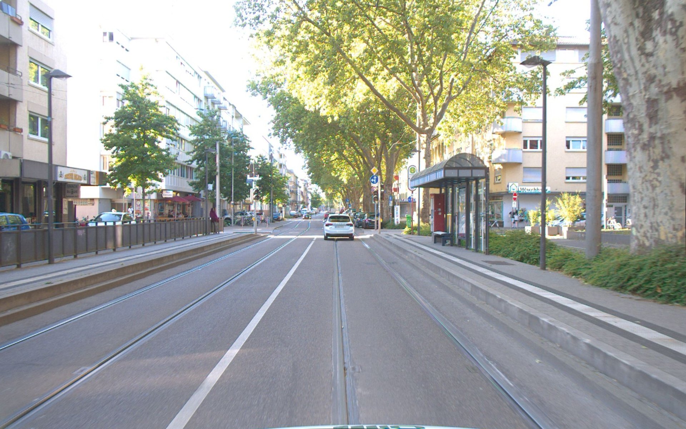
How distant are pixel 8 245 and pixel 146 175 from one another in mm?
23971

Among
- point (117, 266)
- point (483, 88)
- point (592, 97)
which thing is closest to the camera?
point (592, 97)

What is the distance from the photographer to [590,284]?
382 inches

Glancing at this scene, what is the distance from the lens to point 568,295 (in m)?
8.35

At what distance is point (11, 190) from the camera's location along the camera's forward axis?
107 feet

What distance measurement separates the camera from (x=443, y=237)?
21776mm

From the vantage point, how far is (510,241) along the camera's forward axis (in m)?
17.9

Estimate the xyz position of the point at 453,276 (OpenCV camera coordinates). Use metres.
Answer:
(2.15, 1.28, 11.79)

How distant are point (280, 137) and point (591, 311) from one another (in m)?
58.8

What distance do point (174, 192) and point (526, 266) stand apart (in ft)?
175

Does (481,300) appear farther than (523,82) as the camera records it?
No

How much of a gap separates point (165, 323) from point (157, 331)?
0.54m

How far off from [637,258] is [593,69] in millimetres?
4308

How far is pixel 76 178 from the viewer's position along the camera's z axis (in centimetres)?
3168

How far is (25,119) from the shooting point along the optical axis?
29.8 m

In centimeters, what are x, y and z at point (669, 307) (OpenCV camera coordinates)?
(420, 120, 755)

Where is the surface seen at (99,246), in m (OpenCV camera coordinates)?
(-7.51, 1.02, 17.36)

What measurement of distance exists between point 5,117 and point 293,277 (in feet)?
76.1

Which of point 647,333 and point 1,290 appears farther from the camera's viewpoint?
point 1,290

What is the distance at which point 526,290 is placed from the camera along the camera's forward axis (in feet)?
28.9

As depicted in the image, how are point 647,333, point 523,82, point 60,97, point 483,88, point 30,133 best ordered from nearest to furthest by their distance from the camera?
1. point 647,333
2. point 30,133
3. point 60,97
4. point 523,82
5. point 483,88

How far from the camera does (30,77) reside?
30314 mm

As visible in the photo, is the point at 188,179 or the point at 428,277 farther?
the point at 188,179
